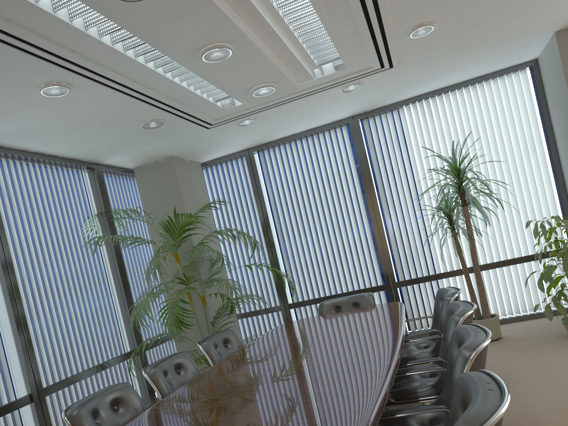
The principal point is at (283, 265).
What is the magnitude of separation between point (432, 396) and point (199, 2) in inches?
104

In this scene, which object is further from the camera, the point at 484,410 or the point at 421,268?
the point at 421,268

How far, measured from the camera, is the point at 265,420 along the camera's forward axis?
219 cm

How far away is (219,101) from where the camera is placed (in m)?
4.73

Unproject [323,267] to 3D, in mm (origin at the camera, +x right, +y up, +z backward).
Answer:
(551, -28, -6802)

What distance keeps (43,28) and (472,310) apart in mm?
3064

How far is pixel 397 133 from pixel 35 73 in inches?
176

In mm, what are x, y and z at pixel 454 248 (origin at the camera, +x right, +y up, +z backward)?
(1836, 175, -5264)

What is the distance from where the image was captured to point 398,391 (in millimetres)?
3182

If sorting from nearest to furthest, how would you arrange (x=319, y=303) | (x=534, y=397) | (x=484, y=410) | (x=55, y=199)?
1. (x=484, y=410)
2. (x=534, y=397)
3. (x=55, y=199)
4. (x=319, y=303)

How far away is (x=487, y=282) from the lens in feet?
20.5

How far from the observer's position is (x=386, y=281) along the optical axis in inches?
255

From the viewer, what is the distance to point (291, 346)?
3828 mm

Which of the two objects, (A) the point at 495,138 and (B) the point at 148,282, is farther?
(A) the point at 495,138

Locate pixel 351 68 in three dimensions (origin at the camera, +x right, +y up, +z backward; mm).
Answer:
(645, 1866, -4645)

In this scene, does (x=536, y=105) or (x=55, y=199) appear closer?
(x=55, y=199)

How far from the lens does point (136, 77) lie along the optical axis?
374 cm

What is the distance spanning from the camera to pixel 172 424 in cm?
247

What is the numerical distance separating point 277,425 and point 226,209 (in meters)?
5.40

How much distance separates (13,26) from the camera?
106 inches

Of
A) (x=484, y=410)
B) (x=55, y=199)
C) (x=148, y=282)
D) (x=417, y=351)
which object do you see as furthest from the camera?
(x=148, y=282)

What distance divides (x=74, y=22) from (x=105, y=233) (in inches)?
129

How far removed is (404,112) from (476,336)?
4.62 metres
